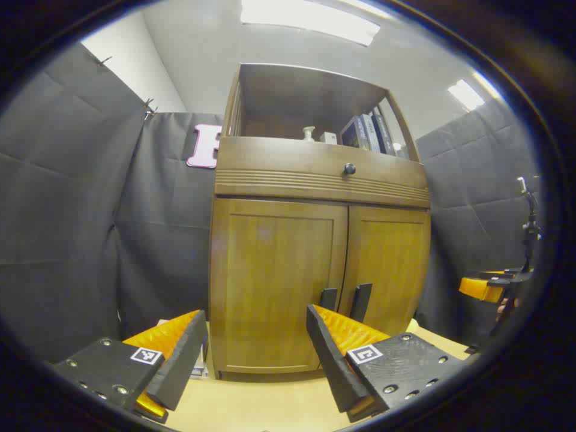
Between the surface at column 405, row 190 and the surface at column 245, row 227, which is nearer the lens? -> surface at column 245, row 227
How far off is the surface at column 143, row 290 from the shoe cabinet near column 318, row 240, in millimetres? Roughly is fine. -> 766
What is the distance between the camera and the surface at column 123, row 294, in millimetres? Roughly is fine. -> 538
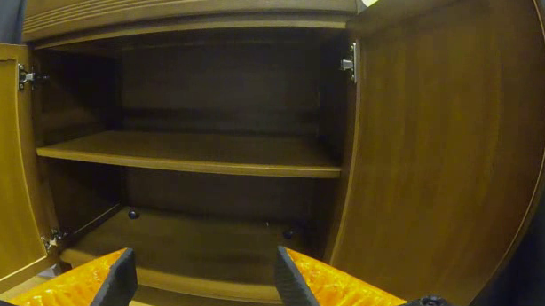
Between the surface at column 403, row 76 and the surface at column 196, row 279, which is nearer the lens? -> surface at column 403, row 76
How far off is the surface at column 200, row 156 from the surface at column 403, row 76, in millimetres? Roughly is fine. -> 286
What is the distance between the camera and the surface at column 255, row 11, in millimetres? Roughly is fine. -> 279
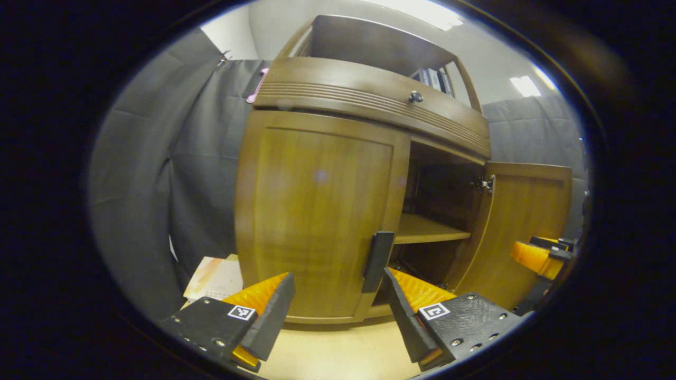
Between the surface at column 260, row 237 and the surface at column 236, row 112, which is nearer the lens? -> surface at column 260, row 237
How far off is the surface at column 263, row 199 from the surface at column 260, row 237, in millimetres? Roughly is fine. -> 56
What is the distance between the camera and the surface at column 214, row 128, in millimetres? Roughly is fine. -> 571
